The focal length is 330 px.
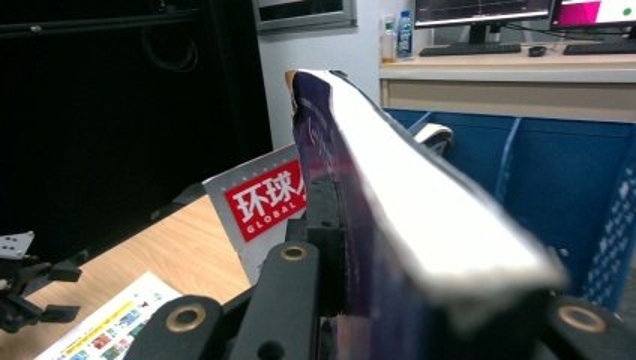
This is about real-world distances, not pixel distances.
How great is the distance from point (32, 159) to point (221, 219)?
55.57 inches

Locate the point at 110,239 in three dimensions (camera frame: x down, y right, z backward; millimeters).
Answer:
(290, -1008, -1579)

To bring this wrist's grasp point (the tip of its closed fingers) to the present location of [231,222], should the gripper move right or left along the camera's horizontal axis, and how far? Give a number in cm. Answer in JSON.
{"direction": "left", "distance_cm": 8.2}

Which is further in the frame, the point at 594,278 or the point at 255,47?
the point at 255,47

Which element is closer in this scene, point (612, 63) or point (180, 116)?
point (612, 63)

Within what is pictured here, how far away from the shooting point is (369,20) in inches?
56.84

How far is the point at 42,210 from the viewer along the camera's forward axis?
4.309 ft

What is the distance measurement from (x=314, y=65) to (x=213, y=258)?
52.78 inches

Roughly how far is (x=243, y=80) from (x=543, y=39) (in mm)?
1473

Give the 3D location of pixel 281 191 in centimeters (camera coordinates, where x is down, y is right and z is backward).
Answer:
(1.1, -3.4, -31.0)

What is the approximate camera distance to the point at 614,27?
131.8cm

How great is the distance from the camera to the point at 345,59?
158.7 cm

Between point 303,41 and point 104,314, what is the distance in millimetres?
1524

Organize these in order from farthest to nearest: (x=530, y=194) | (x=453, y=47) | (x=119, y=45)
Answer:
(x=453, y=47) → (x=119, y=45) → (x=530, y=194)

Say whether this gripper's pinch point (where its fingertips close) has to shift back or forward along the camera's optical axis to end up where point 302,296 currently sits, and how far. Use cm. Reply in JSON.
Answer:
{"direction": "back", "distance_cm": 4.9}

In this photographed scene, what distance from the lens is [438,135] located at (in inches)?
12.52

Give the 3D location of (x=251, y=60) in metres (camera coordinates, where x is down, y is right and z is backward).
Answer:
(-0.586, -0.323, -1.601)

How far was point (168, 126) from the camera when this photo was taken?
1.648 metres

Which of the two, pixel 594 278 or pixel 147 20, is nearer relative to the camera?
pixel 594 278

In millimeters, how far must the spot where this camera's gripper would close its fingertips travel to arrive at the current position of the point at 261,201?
195

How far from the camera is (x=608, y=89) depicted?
110.9 cm

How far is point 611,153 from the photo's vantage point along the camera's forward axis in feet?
0.907

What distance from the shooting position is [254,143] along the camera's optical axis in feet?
5.967

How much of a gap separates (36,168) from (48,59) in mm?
422

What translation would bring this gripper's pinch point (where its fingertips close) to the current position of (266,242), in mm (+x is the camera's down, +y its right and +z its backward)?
(51, -55, -186)

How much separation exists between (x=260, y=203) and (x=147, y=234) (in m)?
0.508

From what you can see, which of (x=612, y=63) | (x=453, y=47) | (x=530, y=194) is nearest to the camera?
(x=530, y=194)
